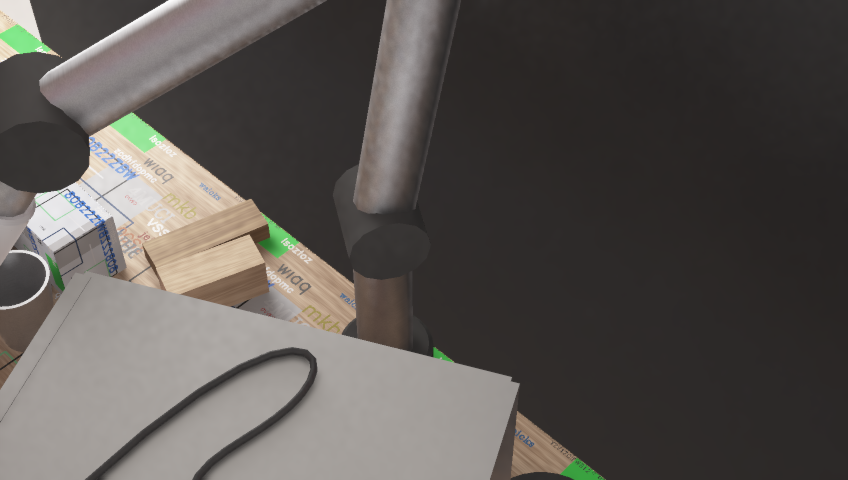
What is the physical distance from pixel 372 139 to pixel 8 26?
73.5 centimetres

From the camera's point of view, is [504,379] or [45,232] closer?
[504,379]

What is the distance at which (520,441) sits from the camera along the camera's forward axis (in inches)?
43.30

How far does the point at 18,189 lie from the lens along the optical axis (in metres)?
0.84

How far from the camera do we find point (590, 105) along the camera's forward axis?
1.05m

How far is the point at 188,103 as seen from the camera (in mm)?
1631

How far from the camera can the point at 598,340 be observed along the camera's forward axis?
49.03 inches

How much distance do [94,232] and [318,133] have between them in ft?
1.10

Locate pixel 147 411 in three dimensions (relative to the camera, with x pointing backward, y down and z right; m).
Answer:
(-0.729, 0.099, -0.160)

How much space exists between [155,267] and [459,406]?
1.826ft

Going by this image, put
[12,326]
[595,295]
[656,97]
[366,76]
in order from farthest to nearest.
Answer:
1. [366,76]
2. [595,295]
3. [12,326]
4. [656,97]

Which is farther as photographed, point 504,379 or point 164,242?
point 164,242

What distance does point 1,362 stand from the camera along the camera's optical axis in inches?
45.52

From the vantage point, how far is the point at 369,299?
1.04 metres

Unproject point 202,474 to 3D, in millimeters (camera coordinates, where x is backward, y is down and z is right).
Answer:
(-698, 130, -122)

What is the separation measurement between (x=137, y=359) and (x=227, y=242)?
1.466 feet

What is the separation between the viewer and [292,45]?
135.5 centimetres
